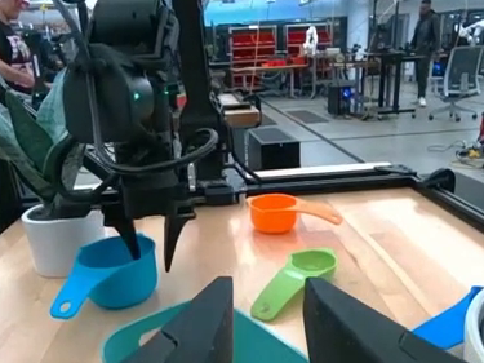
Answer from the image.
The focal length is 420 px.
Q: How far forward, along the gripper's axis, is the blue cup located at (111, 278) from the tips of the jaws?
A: About 28.4 cm.
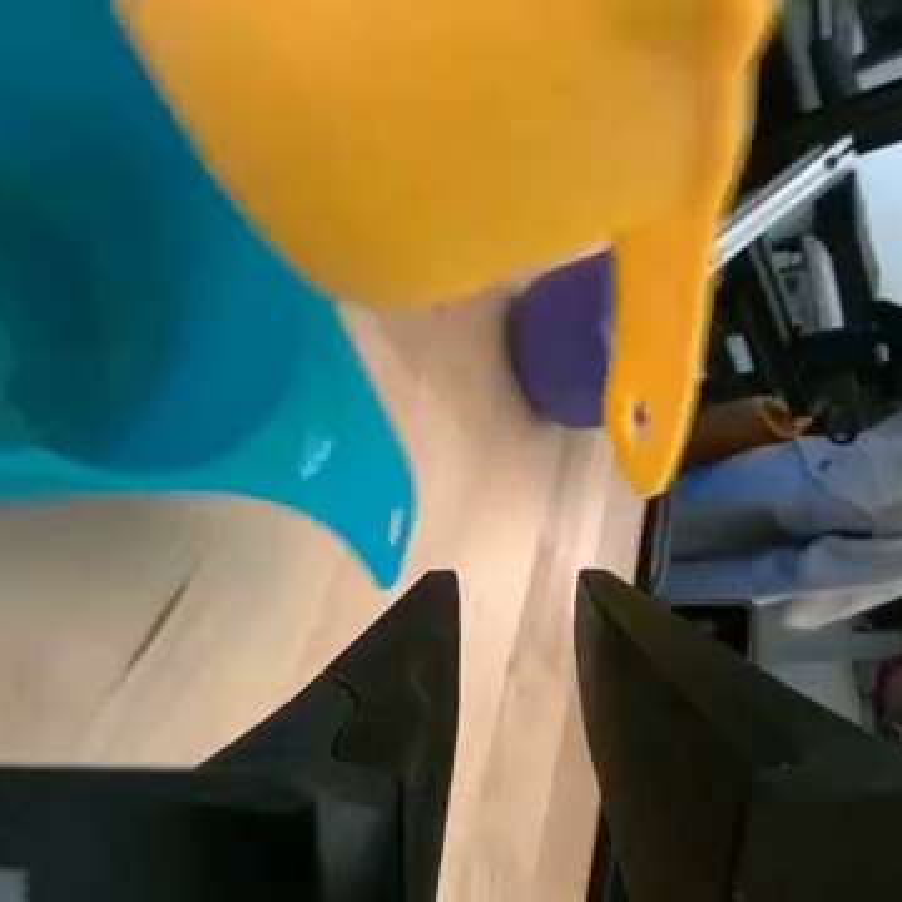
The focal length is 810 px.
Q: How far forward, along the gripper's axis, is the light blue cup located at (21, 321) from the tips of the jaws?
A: About 7.2 cm.
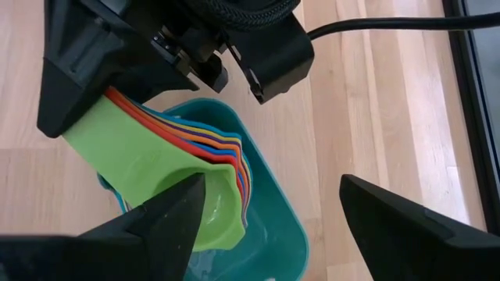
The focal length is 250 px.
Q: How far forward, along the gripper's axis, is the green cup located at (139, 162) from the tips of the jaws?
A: About 2.3 cm.
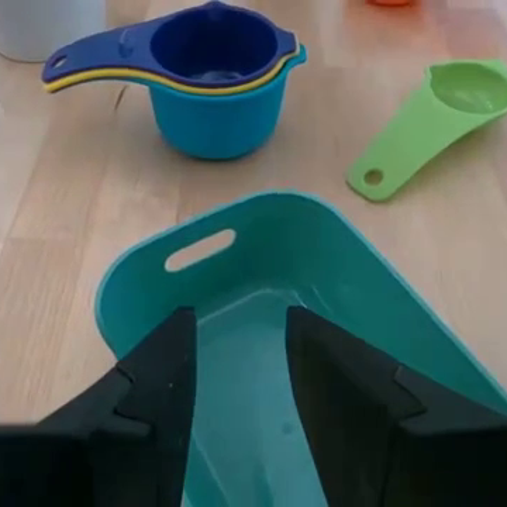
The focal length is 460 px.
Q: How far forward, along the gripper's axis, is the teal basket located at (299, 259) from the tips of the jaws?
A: About 9.9 cm.
